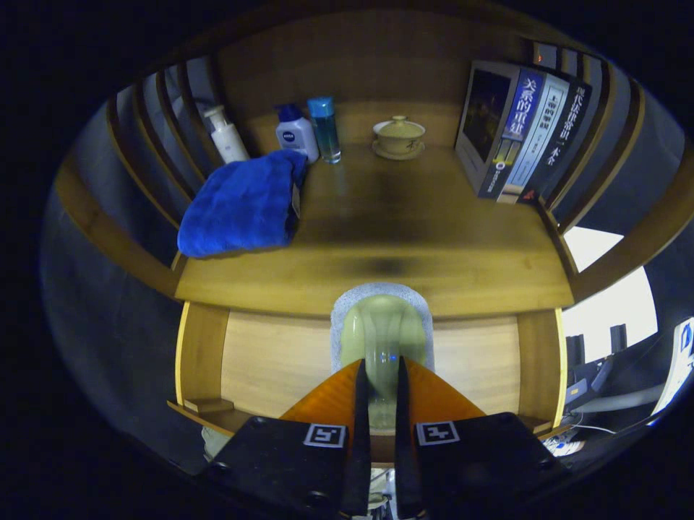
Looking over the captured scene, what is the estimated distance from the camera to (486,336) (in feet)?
0.956

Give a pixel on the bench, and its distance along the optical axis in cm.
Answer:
(419, 245), 25.5 cm

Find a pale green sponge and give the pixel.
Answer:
(382,332)

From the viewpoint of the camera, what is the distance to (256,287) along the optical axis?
0.253m

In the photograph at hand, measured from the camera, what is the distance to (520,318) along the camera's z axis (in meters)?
0.279

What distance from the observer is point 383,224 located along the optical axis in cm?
27.8

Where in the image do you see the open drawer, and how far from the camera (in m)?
[275, 361], 0.321 m

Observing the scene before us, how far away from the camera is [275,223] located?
239 millimetres

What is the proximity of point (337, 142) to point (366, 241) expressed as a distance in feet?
0.674

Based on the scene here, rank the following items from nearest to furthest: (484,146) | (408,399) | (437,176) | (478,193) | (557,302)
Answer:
(408,399), (557,302), (484,146), (478,193), (437,176)

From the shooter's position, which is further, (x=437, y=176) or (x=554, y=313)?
(x=437, y=176)

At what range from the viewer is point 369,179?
331 millimetres

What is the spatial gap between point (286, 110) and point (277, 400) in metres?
0.488

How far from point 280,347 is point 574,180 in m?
0.490

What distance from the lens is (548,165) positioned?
0.634 ft

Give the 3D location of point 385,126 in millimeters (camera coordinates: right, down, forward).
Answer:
(51, -245, 316)

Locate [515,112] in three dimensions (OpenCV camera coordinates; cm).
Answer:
(16.5, -18.5, 15.0)

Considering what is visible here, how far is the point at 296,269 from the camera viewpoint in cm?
25.9

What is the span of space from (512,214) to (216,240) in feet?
1.239

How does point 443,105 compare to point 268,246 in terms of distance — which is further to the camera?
point 443,105
